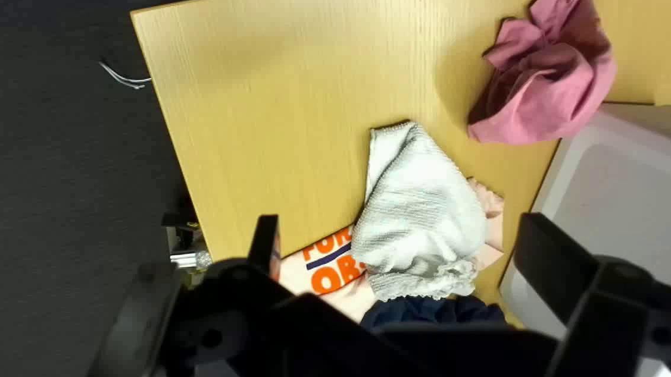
1. Tell me how much more distant the spot at pixel 486,222 is than the spot at pixel 381,169.
[A] 7 inches
[B] 14 inches
[C] 4 inches
[C] 4 inches
2. Could you estimate how far the towel at 338,269 is from the camera?
[A] 41 inches
[B] 26 inches
[B] 26 inches
3. How far off is the spot at pixel 370,163 from whoever took this picture?
[A] 16 inches
[B] 34 inches
[C] 23 inches
[C] 23 inches
4. distance camera the spot at pixel 213,32
[A] 19 inches
[B] 12 inches
[A] 19 inches
